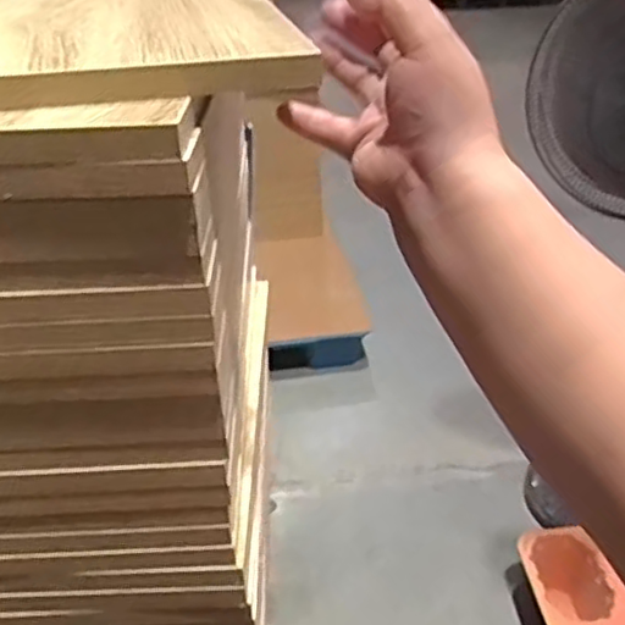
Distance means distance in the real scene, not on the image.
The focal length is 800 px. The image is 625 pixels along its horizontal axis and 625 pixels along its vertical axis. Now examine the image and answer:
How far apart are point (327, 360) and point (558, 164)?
1001mm

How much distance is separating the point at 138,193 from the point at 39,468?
0.570ft

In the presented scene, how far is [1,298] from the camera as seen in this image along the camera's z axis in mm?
369

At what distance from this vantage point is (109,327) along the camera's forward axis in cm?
37.5

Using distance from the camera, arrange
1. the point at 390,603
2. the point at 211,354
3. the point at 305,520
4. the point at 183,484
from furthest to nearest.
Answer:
the point at 305,520, the point at 390,603, the point at 183,484, the point at 211,354

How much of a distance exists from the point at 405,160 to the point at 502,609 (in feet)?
5.277

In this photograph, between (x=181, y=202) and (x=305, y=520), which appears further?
(x=305, y=520)

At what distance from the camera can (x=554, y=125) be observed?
4.636ft

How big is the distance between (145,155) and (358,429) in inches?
72.04

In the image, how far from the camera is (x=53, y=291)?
14.47 inches

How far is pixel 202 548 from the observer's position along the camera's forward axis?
0.452 m

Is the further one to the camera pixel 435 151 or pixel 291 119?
pixel 291 119

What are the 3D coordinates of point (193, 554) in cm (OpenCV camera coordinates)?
(-6.8, 13.9, 45.4)

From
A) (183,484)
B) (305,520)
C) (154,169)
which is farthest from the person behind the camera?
(305,520)

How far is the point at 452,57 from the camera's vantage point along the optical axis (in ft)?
1.183

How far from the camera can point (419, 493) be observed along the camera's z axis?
6.461ft

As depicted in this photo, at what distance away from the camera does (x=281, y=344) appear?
7.685 ft

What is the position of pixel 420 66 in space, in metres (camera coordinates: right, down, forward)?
(0.047, -0.108, 0.356)

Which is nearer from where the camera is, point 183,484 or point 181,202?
point 181,202

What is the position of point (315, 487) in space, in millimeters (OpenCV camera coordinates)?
(7, 459, 2079)

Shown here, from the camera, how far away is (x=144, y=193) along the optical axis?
1.107ft

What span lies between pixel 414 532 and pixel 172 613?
1503mm

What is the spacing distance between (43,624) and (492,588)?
1.487 m
